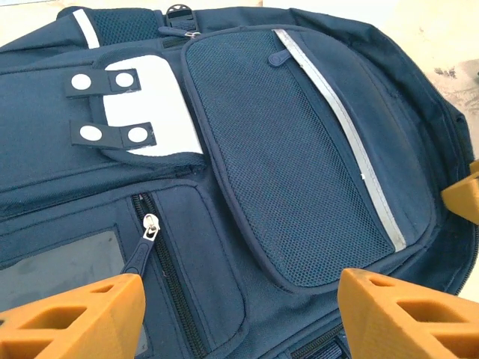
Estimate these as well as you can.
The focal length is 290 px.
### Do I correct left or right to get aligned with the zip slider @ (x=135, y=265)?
left

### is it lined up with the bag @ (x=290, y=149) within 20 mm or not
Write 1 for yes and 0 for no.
0

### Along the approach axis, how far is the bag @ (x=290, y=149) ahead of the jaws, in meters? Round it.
0.14 m

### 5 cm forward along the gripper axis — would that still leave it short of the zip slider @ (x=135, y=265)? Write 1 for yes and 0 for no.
1

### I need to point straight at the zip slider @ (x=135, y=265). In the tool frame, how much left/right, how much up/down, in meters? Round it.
0.06 m left, 0.06 m down

